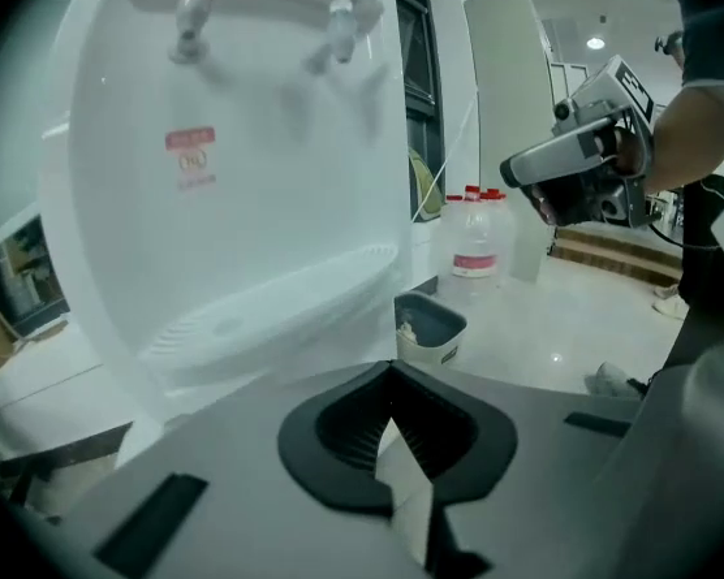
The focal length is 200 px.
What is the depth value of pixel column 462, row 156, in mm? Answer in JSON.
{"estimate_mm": 924}
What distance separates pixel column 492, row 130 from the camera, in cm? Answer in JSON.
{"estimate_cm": 71.9}
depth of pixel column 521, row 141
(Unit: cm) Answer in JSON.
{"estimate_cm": 63.4}
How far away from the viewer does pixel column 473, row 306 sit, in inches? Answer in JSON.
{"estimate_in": 31.3}
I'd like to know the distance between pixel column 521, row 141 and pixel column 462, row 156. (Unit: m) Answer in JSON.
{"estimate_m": 0.358}
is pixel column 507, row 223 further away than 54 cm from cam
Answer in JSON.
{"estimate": true}
